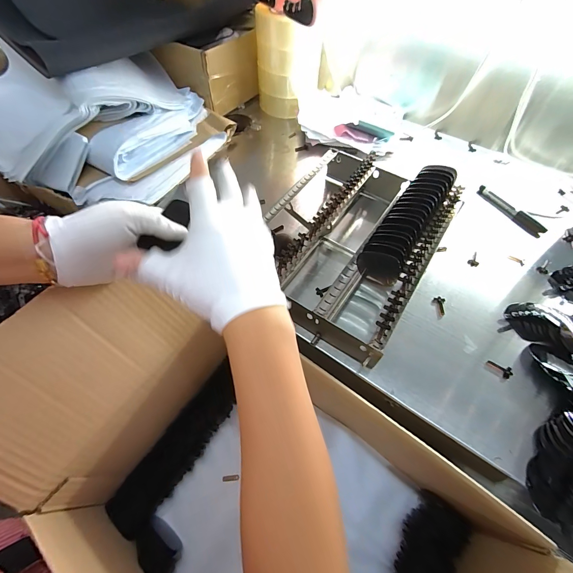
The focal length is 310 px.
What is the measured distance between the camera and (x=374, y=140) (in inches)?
25.50

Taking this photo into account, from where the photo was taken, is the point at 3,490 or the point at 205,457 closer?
the point at 3,490

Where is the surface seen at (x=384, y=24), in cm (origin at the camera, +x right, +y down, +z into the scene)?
(22.0, -58.6, 68.3)

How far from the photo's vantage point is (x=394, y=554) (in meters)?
0.391

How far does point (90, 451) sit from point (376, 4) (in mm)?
930

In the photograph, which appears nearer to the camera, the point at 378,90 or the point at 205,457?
the point at 205,457

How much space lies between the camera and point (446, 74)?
697 mm

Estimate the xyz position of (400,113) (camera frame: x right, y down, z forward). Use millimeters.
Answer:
(268, -405, 715)

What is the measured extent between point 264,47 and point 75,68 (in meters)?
0.355

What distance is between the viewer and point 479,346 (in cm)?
41.5

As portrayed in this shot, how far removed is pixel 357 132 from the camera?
0.642 metres

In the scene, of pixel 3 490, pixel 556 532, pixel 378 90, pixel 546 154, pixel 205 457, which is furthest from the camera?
pixel 378 90

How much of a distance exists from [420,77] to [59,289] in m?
0.859

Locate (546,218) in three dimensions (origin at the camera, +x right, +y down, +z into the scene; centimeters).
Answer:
(48.0, -12.6, 56.3)

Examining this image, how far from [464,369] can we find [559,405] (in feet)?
0.358

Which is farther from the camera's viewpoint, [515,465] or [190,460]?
[190,460]

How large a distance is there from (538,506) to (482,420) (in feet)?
0.292

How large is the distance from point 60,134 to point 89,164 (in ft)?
0.192

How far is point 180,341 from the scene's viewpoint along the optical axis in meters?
0.363

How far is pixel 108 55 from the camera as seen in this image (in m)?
0.535

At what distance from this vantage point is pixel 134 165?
0.586 meters

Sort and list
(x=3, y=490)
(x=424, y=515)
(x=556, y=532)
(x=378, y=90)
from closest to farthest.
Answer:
(x=3, y=490) < (x=556, y=532) < (x=424, y=515) < (x=378, y=90)

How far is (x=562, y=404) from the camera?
1.218ft
